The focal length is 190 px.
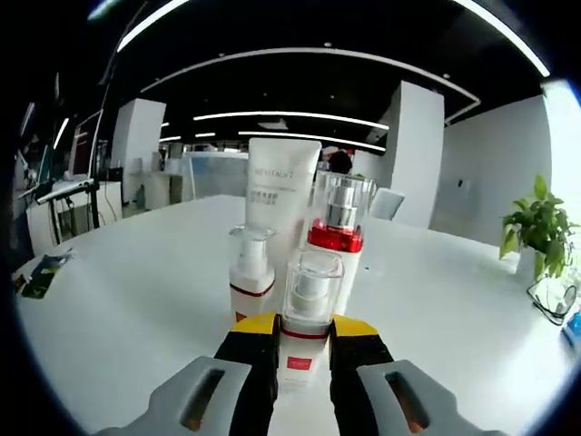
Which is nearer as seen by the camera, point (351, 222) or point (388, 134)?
point (351, 222)

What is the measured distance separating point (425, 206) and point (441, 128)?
48.26 inches

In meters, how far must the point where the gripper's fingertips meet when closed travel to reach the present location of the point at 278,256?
0.046

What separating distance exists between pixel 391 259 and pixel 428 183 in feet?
8.149

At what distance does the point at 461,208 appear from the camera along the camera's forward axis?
212.0 cm

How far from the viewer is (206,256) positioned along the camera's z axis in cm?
31.6

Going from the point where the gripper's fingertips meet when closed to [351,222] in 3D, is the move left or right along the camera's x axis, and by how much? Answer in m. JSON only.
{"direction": "right", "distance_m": 0.020}

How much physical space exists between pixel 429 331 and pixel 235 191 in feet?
3.692

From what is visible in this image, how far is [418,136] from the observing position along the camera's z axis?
81.62 inches

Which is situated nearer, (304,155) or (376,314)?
(304,155)

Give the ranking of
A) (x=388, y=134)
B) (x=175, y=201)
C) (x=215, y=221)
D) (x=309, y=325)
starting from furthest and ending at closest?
(x=175, y=201) > (x=388, y=134) > (x=215, y=221) > (x=309, y=325)

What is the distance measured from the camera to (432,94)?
6.037ft

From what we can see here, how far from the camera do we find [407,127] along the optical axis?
2.075m

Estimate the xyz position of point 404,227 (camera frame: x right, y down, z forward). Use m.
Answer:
(0.459, -0.002, 0.783)

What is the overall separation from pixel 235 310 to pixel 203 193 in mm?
1143

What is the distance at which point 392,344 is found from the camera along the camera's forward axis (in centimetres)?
17.2

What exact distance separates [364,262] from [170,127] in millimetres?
6711

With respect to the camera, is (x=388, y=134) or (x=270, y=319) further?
(x=388, y=134)

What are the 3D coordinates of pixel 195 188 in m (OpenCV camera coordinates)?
(-0.670, -0.248, 1.057)

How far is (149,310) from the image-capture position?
15.9 cm

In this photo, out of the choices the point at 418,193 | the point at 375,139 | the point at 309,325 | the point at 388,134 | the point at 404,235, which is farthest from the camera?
the point at 375,139

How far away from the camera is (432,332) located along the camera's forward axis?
0.605ft

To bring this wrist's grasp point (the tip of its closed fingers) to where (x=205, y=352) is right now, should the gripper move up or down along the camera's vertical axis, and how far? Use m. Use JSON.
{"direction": "down", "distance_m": 0.062}

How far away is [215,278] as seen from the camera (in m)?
0.260

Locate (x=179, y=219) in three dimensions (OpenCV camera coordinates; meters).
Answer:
(-0.367, -0.026, 0.489)

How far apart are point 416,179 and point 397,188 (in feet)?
1.071

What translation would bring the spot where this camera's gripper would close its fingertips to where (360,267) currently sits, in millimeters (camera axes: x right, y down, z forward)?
(104, 22, 234)
